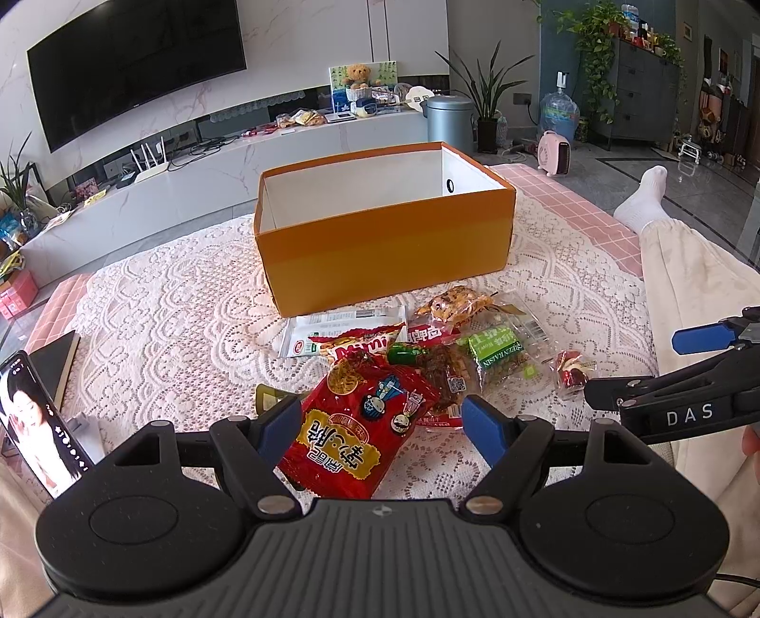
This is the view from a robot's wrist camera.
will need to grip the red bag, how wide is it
7.9 cm

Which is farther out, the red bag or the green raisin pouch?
the green raisin pouch

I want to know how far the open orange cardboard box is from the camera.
36.8 cm

